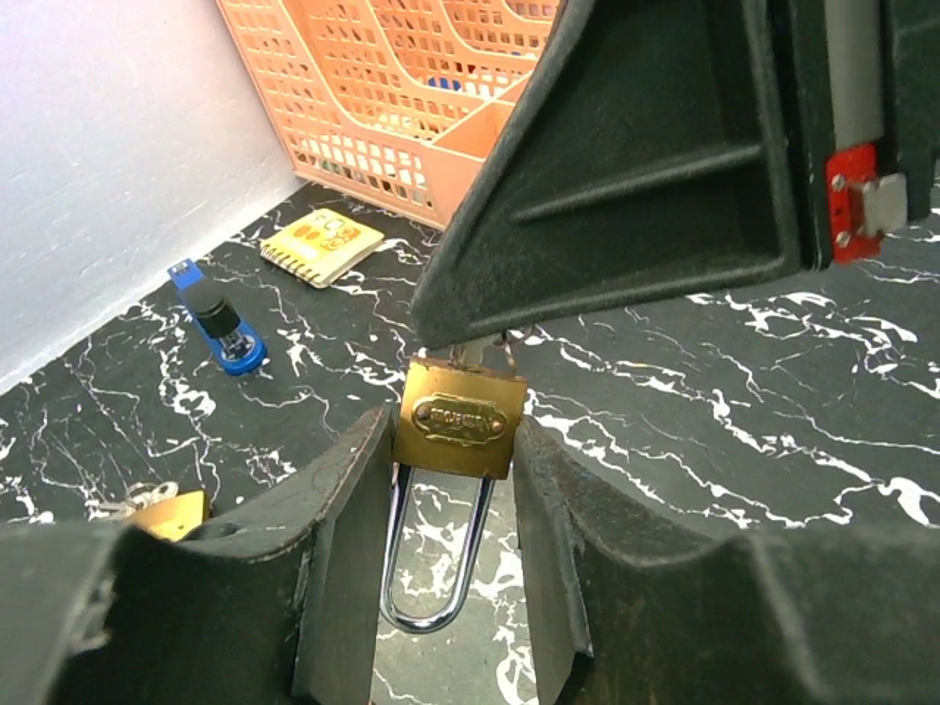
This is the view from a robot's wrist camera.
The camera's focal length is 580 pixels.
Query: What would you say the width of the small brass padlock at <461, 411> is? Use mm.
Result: Around 27 millimetres across.
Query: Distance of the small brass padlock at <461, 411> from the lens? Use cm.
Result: That's 13.5 centimetres.
